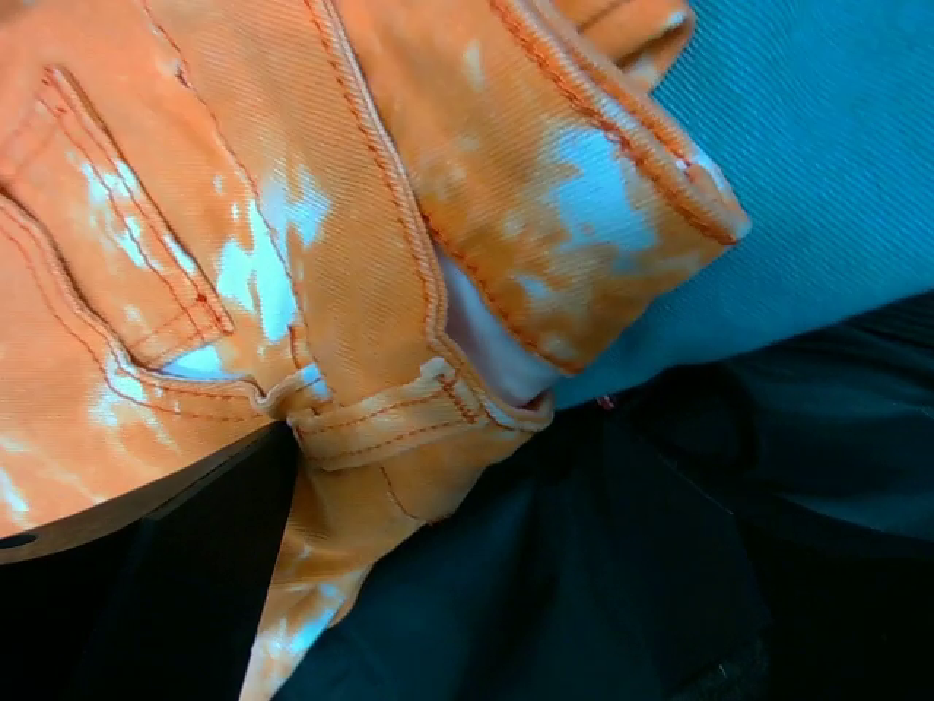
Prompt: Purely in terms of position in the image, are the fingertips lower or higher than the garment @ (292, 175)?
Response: lower

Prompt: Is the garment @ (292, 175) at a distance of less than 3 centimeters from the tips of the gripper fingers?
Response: no

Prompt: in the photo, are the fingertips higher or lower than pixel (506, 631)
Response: higher

